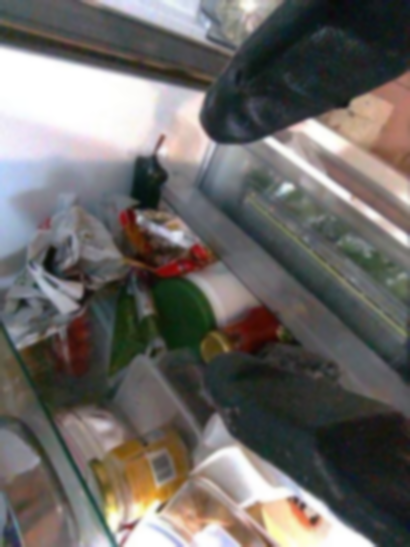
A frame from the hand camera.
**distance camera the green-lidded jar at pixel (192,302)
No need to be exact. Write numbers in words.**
forty centimetres

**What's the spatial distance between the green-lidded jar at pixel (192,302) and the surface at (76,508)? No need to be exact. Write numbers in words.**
twenty-two centimetres

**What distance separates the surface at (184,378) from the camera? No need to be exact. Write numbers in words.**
thirty-seven centimetres

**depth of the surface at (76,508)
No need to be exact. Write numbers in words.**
twenty-three centimetres

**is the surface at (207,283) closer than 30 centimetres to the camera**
no

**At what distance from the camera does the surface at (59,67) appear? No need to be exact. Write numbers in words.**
thirty-three centimetres

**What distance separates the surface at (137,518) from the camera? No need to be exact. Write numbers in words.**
thirty-one centimetres

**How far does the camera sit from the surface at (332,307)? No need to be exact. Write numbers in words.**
forty-eight centimetres

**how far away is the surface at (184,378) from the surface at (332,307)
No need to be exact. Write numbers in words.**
twenty-three centimetres

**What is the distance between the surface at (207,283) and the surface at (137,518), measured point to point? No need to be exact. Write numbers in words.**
twenty-four centimetres

